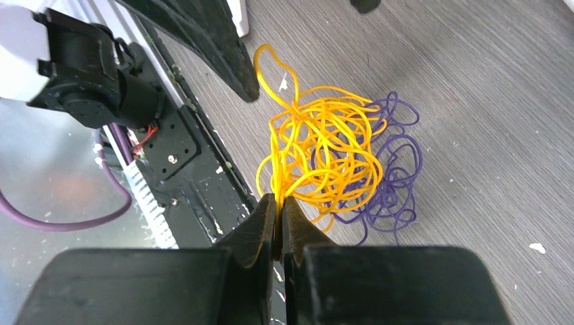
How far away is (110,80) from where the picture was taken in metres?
0.28

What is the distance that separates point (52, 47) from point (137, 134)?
15.2 cm

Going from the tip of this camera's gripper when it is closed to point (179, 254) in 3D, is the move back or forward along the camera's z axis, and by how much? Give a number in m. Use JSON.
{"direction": "back", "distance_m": 0.115}

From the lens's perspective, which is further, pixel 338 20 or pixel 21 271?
pixel 21 271

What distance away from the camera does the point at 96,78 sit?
266 millimetres

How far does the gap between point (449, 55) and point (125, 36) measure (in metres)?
0.43

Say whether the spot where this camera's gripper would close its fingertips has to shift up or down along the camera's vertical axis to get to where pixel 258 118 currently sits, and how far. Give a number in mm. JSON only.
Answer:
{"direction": "up", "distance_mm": 73}

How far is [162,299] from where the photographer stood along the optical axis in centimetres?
3.1

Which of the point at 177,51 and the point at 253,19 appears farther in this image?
the point at 177,51

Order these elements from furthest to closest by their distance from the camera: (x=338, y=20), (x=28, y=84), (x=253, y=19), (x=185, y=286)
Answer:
(x=253, y=19) > (x=338, y=20) > (x=28, y=84) > (x=185, y=286)

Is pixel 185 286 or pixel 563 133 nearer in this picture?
pixel 185 286

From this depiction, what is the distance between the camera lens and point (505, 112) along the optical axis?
0.26 meters

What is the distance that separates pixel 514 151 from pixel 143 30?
18.48 inches

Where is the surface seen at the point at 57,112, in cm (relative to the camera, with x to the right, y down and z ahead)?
(-35.9, -8.5, 45.9)

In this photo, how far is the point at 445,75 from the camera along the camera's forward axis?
10.91 inches

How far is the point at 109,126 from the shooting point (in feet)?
1.37

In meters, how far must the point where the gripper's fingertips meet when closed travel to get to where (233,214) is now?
0.20

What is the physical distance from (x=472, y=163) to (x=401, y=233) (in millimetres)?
91

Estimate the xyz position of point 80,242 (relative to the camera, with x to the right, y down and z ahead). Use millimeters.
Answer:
(-290, 108, 413)

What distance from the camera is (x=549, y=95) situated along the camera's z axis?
9.78 inches

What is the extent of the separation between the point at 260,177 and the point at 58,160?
0.34m

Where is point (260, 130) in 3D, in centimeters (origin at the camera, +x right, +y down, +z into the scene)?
(-2.6, -4.1, 33.9)

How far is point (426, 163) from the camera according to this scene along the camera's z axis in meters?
0.28

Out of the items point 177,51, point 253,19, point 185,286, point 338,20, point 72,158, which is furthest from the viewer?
point 72,158

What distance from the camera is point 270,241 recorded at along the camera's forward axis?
0.09 m

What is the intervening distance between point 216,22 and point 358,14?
273 mm

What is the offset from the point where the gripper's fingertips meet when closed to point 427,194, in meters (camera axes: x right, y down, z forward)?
(0.138, 0.009, 0.123)
